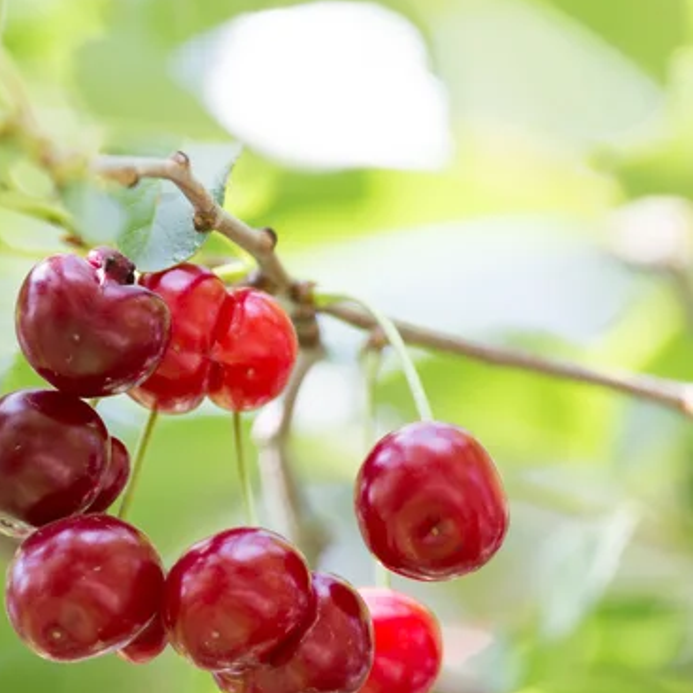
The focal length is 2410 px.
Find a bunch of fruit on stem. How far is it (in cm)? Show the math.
Pixel: (233, 569)
Endpoints: (17, 335), (437, 663)
Apparent span = sqrt((437 - 17)^2 + (663 - 335)^2) = 533 px
Physical span ≈ 6.9 cm
Depth = focal length * physical span / apparent span = 2410 * 6.9 / 533 = 31.2 cm
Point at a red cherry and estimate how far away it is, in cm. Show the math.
Pixel: (431, 503)
Endpoints: (397, 429), (465, 573)
Apparent span = sqrt((465 - 397)^2 + (573 - 429)^2) = 159 px
Physical span ≈ 2.0 cm
Depth = focal length * physical span / apparent span = 2410 * 2.0 / 159 = 30.3 cm
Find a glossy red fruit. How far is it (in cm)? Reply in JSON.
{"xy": [310, 661], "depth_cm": 31.3}
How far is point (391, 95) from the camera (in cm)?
51.0
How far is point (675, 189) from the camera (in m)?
0.503
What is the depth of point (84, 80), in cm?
45.7
